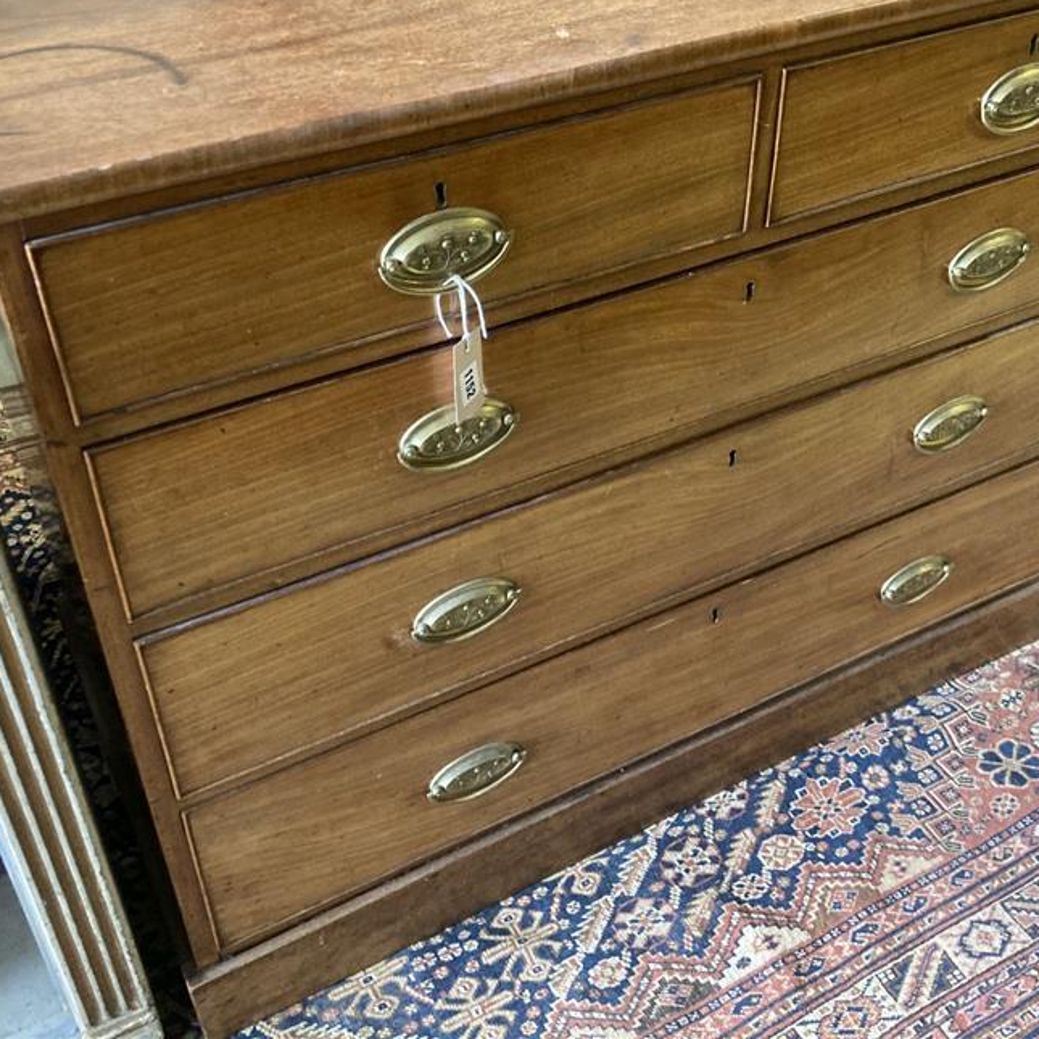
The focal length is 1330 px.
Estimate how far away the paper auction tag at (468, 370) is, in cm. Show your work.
Endpoints: (466, 332), (470, 418)
Actual size ≈ 6.7 cm
Size in pixels = √((470 - 466)² + (418 - 332)²) = 86 px
Depth = focal length × actual size / size in pixels = 1330 × 6.7 / 86 = 103.6 cm
